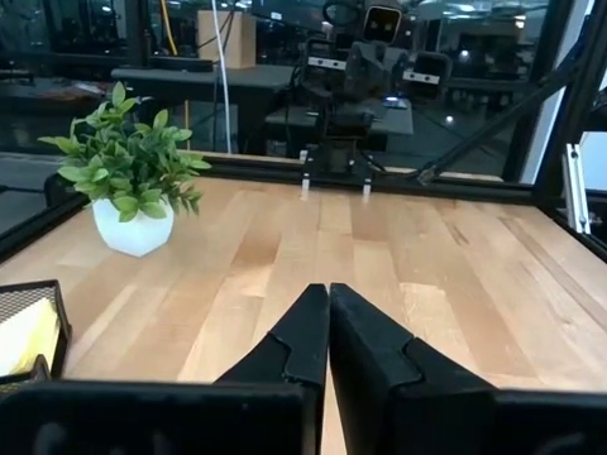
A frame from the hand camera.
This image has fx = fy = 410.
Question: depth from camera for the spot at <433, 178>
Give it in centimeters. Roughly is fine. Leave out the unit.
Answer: 73

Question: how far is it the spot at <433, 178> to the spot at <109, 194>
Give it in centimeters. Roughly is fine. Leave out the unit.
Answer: 54

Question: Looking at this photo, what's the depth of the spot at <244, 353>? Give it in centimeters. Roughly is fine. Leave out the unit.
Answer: 34

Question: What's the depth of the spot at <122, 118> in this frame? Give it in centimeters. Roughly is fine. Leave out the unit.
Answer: 45

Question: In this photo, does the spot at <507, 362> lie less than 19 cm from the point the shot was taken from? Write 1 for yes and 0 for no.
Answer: 0

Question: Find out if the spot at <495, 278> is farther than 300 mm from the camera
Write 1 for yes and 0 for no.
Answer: 1

